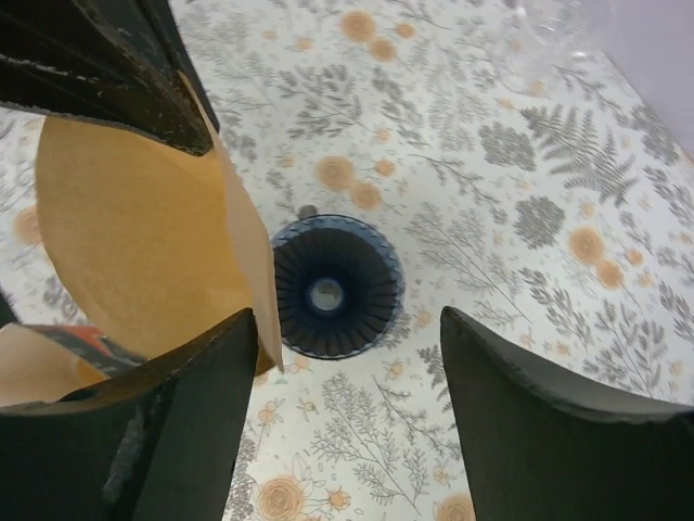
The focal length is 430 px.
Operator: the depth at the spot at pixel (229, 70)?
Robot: 0.464 m.
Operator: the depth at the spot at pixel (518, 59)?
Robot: 0.500 m.
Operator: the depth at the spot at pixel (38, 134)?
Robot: 0.432 m.
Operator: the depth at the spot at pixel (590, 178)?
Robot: 0.483 m.
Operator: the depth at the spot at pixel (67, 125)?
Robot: 0.156 m.
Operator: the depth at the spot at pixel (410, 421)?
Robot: 0.418 m.
